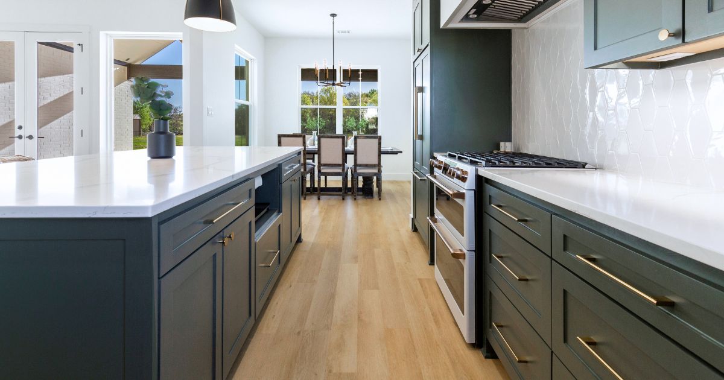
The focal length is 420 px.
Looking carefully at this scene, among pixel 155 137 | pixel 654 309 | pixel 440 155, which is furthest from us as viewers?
pixel 440 155

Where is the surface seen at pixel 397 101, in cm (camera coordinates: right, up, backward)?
(72, 181, -855)

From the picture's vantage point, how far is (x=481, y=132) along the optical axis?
2975mm

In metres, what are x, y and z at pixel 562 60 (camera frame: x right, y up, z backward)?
(1.08, 0.70, -2.28)

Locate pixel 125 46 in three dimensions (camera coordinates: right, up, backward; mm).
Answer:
(-3462, 2100, -6168)

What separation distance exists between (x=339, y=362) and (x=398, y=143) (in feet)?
23.4

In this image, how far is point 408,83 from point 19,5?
20.3ft

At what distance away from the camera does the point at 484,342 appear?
185 centimetres

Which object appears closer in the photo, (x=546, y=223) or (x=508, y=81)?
(x=546, y=223)

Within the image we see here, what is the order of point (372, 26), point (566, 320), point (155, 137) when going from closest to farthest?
point (566, 320), point (155, 137), point (372, 26)

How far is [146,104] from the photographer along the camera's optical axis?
7.01 ft

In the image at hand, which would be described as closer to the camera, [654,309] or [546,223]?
[654,309]

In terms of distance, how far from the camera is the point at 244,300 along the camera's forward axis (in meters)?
1.78

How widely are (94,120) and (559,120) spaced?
18.6 ft

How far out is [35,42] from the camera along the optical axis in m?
5.48

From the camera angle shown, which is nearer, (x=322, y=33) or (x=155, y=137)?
(x=155, y=137)

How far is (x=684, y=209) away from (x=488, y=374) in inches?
41.9

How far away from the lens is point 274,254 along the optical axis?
246 cm

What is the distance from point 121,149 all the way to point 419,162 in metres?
4.80

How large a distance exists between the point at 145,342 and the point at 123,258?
19cm

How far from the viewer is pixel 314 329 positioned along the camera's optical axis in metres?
2.10

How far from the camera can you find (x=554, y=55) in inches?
92.5

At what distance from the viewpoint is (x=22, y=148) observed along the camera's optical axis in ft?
18.0
